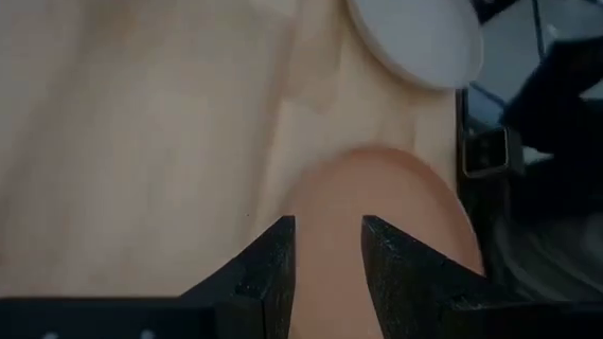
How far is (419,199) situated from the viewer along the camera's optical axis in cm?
31.1

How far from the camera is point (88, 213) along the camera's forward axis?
0.19 meters

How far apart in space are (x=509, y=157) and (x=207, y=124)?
0.865ft

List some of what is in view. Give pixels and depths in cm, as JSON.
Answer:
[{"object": "terracotta plate", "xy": [334, 233], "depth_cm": 26.1}]

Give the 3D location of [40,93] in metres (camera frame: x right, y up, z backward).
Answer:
(-0.150, 0.044, -0.196)

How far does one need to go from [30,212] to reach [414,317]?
19.8 cm

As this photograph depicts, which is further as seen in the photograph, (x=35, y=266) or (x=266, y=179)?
(x=266, y=179)

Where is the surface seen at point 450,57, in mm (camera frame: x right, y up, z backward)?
(169, 127, -387)

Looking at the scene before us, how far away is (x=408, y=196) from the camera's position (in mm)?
307

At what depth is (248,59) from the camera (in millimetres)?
269

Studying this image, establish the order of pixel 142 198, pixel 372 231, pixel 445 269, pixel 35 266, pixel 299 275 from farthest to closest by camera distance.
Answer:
pixel 299 275
pixel 142 198
pixel 35 266
pixel 372 231
pixel 445 269

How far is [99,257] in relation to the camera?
0.612 feet

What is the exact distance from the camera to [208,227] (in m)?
0.22

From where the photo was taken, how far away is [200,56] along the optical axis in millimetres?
250

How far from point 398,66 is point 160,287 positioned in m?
0.28

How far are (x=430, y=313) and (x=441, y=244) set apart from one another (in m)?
0.27

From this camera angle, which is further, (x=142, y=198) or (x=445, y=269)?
(x=142, y=198)

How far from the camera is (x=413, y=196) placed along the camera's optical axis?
310 millimetres
